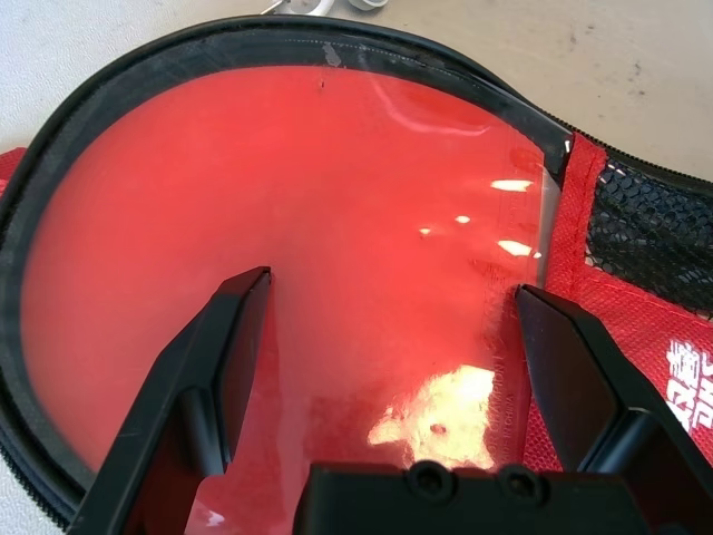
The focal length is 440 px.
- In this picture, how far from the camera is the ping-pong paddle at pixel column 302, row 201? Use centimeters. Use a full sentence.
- Along the camera's viewing axis, the ping-pong paddle at pixel column 302, row 201 is 14.4 centimeters out.
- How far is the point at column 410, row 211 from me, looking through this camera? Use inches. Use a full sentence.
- The camera is separated from the point at column 410, row 211 by 5.7 inches.
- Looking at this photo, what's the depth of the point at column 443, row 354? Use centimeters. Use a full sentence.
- The estimated depth of the point at column 443, row 354 from the camera is 13.0 centimeters.
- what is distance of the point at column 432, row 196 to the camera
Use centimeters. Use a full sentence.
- The estimated depth of the point at column 432, row 196 from the camera is 14.7 centimeters.
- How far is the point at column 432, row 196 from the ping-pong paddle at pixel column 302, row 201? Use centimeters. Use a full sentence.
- From the point at column 432, row 196 to the ping-pong paddle at pixel column 302, row 201 it is 4.3 centimeters.
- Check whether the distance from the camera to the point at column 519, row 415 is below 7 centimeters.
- Nope
